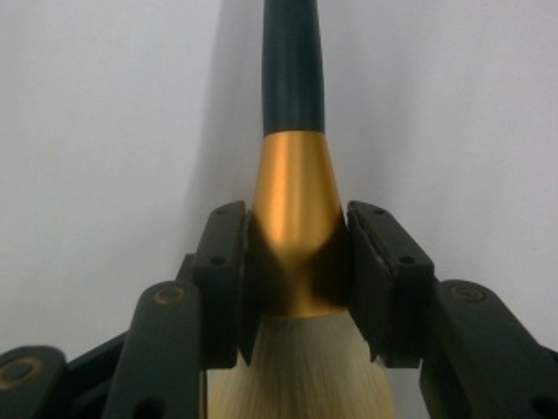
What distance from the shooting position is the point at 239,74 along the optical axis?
0.121 metres

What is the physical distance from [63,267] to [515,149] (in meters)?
0.162

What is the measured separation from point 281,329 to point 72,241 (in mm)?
73

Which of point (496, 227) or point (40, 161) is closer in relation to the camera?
point (40, 161)

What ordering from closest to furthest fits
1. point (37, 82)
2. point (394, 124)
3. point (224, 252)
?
point (224, 252)
point (37, 82)
point (394, 124)

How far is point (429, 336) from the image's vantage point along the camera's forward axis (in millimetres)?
69

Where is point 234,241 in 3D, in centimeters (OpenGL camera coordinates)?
(-0.9, -0.7, -7.7)

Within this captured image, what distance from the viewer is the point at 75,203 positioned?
11.2 cm

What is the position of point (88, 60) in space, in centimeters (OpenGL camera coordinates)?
(-5.8, 4.5, -11.1)

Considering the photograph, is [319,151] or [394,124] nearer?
[319,151]

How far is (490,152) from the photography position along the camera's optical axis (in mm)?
141

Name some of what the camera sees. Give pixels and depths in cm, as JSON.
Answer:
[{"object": "makeup brush", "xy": [293, 217], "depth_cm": 8.4}]

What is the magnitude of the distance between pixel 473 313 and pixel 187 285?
0.160 feet

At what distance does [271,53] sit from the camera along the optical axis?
0.087 m

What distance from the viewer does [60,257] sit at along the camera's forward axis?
0.112m

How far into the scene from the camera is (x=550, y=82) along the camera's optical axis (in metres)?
0.145

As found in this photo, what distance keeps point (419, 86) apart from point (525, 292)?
0.088 metres

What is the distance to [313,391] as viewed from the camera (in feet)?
0.253
